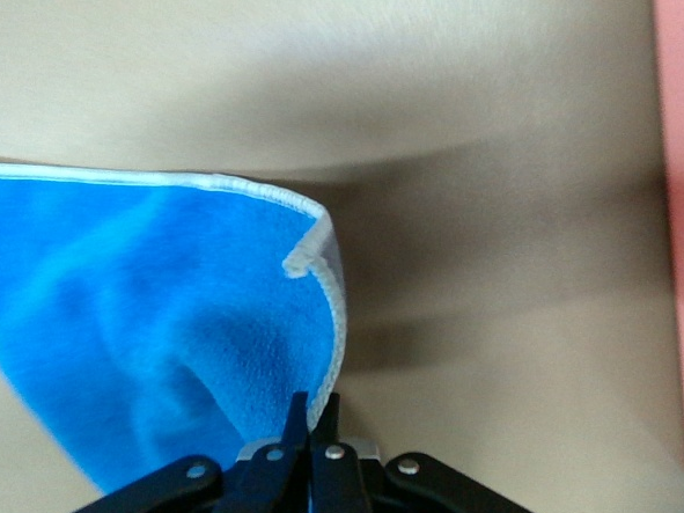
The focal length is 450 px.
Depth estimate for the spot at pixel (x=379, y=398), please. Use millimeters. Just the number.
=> 230
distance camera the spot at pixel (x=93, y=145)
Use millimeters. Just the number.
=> 189
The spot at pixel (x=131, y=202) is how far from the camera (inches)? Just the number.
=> 7.6
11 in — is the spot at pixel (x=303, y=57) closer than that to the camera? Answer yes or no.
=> Yes
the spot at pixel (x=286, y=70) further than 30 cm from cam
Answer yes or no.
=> No
